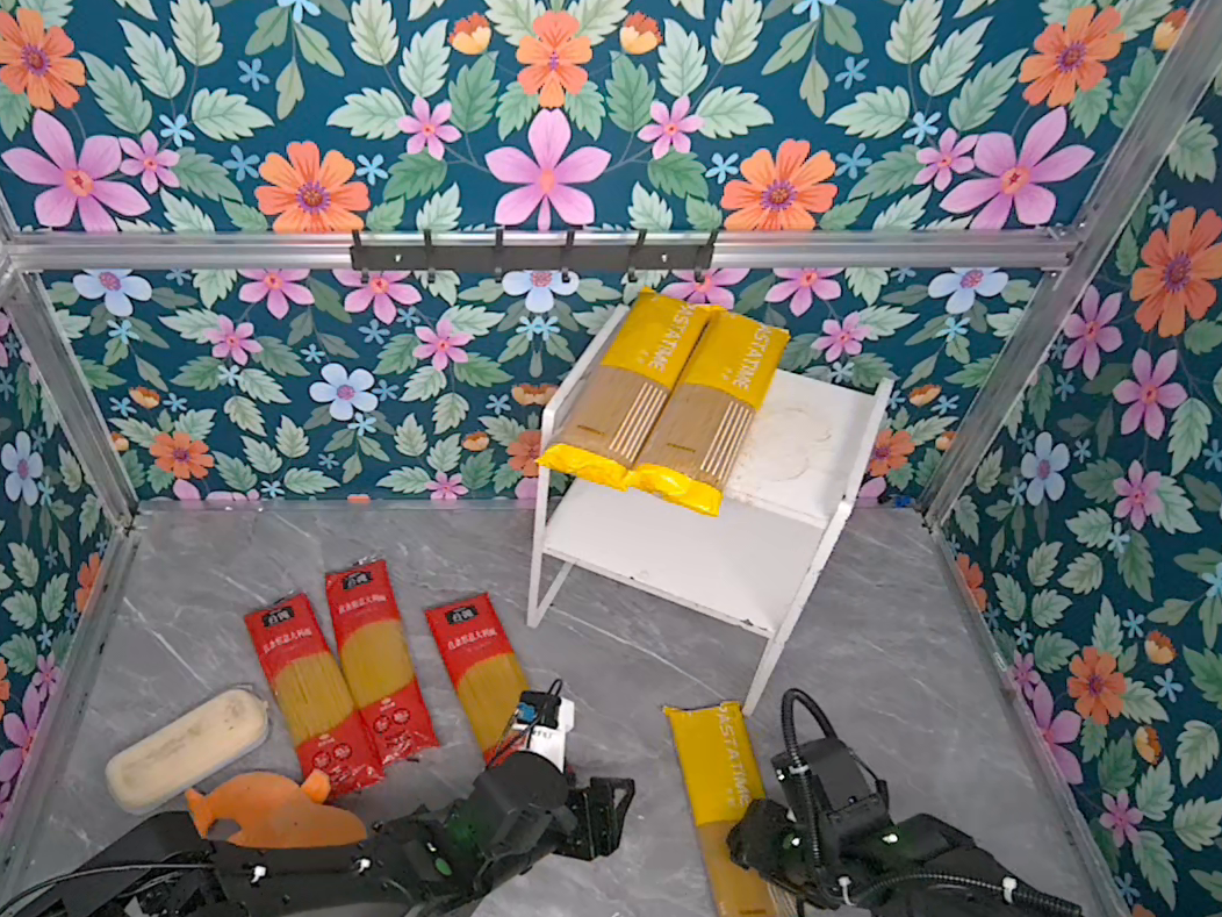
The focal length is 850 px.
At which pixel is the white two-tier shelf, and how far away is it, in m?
(786, 508), 0.775 m
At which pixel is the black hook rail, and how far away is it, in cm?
(498, 258), 92.7 cm
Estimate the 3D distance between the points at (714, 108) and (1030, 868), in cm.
85.2
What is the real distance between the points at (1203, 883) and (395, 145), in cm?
108.1
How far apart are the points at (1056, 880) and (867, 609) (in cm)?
37.0
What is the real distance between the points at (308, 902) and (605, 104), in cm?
77.8
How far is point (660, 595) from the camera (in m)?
0.94
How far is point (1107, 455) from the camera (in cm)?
93.5
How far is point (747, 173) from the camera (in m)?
0.90
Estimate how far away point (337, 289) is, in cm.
101.0
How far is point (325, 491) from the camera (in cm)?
125.4
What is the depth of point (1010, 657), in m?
1.11
